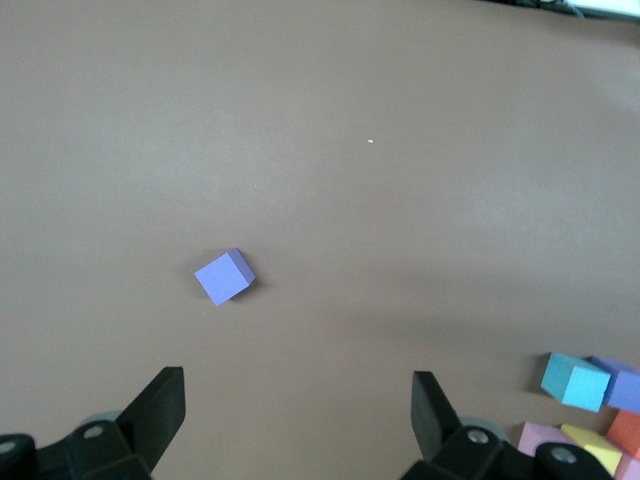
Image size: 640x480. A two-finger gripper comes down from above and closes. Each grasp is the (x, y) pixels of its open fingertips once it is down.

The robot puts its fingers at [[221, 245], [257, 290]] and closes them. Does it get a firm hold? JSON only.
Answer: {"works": true}

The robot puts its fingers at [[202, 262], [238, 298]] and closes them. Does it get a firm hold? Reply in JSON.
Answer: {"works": true}

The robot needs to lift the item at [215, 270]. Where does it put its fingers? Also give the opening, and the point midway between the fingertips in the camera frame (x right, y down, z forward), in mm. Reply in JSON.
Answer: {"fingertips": [[205, 256], [247, 295]], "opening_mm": 88, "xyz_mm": [-149, 49, 600]}

